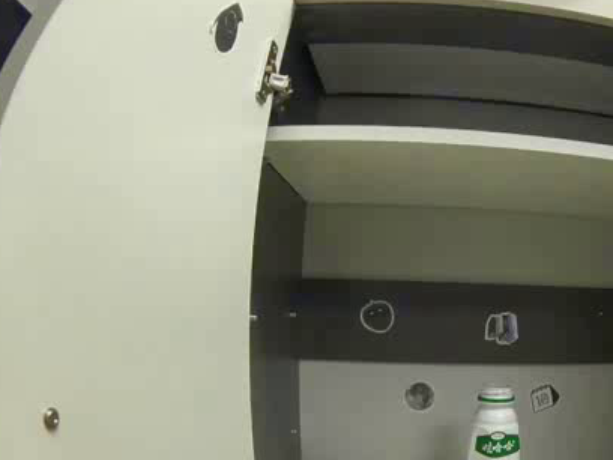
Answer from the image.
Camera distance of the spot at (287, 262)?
roughly 22.3 in
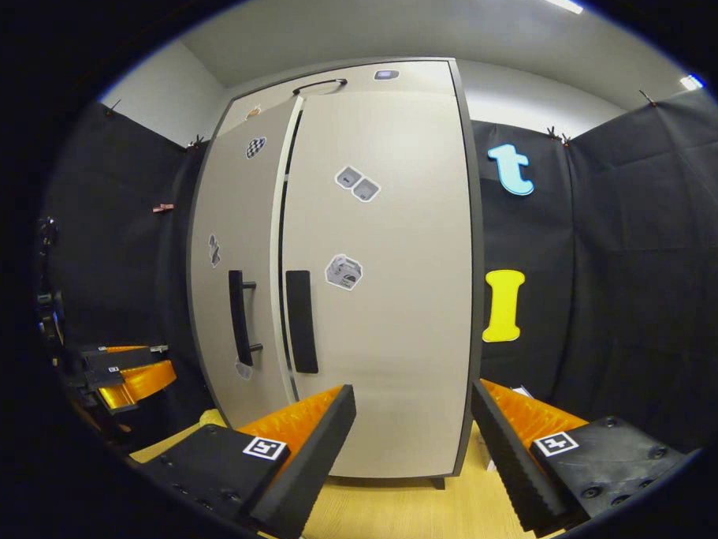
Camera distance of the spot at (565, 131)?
roughly 32.5 in
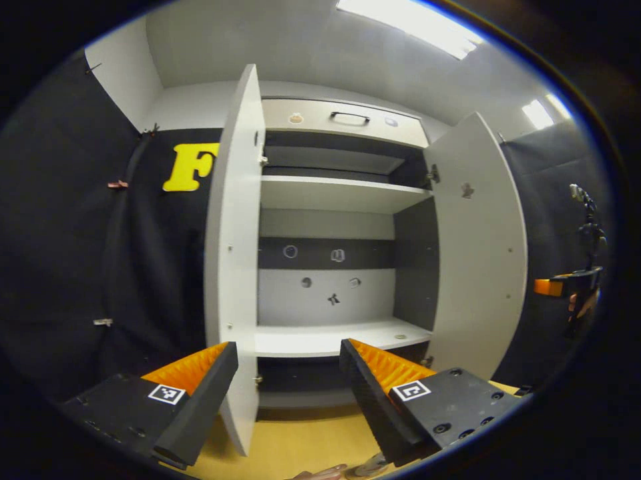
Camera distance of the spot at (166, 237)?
roughly 28.7 in
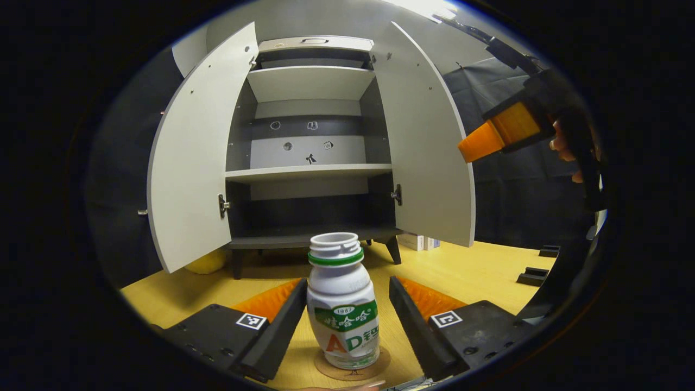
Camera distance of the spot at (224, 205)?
roughly 14.3 in
